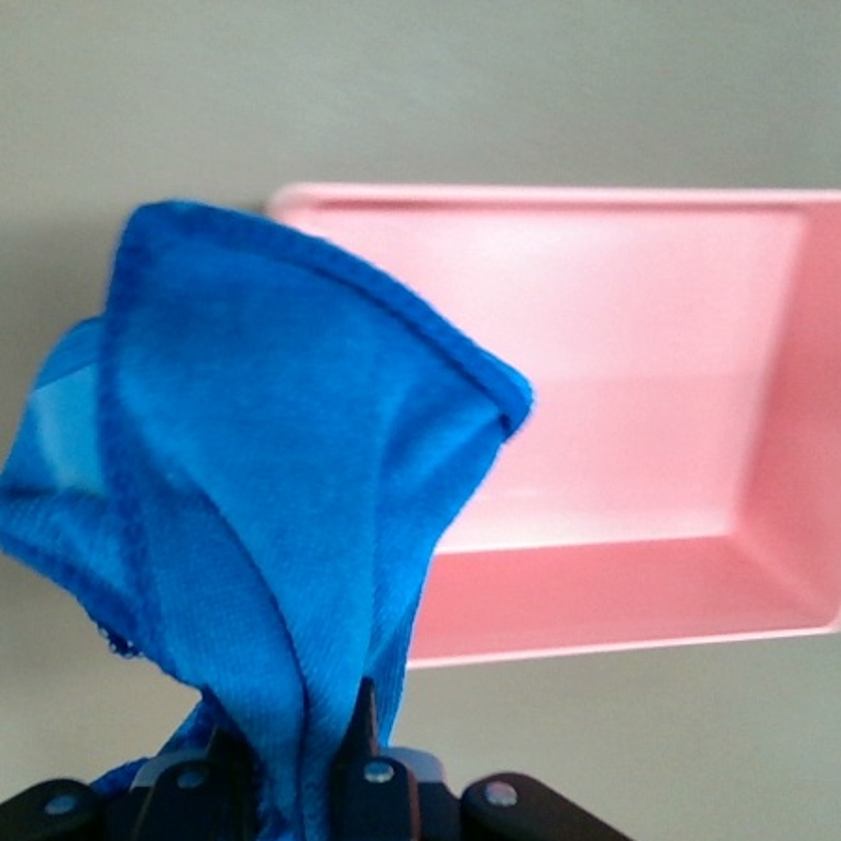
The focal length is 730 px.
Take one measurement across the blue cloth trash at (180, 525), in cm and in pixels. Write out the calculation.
Actual size ≈ 9.6 cm
Endpoints: (11, 453), (410, 624)
Size in pixels = √((410 - 11)² + (624 - 453)²) = 434 px
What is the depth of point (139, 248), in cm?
15.8
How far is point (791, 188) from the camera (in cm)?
40.7
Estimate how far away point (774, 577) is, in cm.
45.9
